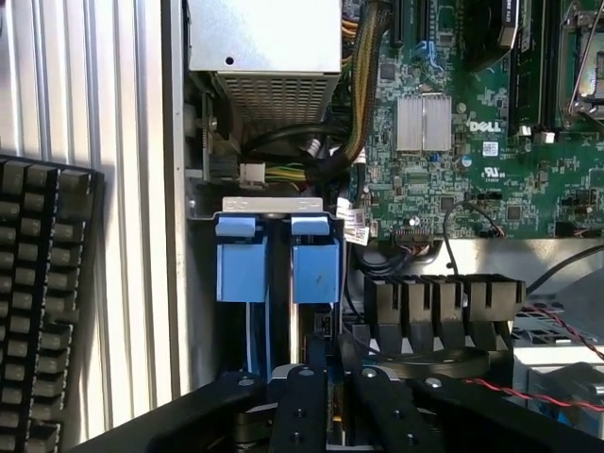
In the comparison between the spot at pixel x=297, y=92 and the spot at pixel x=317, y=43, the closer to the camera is the spot at pixel x=317, y=43.
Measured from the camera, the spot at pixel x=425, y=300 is 24cm away.
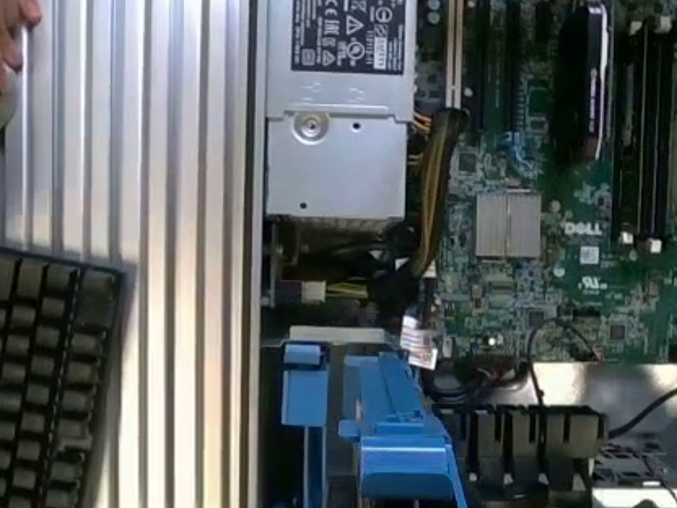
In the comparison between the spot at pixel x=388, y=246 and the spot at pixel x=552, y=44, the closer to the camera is the spot at pixel x=388, y=246.
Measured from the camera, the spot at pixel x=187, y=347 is 46cm away.
